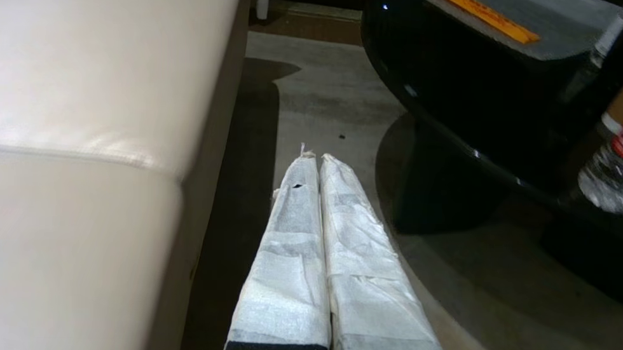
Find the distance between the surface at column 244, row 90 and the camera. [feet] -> Approximately 4.3 feet
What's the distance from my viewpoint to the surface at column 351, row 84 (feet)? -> Approximately 4.7 feet
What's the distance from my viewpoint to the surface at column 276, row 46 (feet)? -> Approximately 5.1 feet
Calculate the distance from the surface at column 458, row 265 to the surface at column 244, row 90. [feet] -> Approximately 2.7 feet
